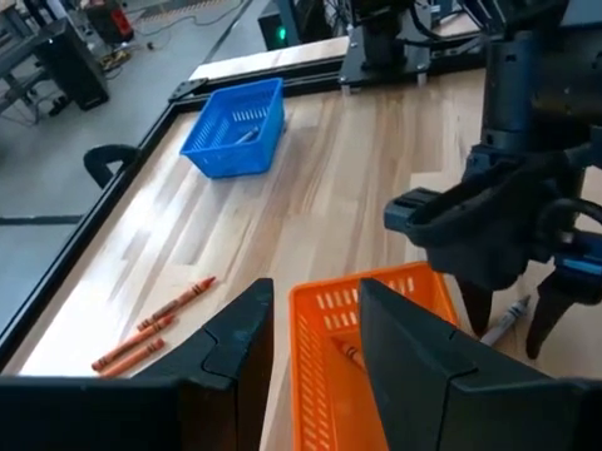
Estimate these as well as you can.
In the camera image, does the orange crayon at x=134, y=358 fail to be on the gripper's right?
yes
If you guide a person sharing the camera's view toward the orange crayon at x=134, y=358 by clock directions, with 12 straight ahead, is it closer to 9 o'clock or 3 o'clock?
9 o'clock
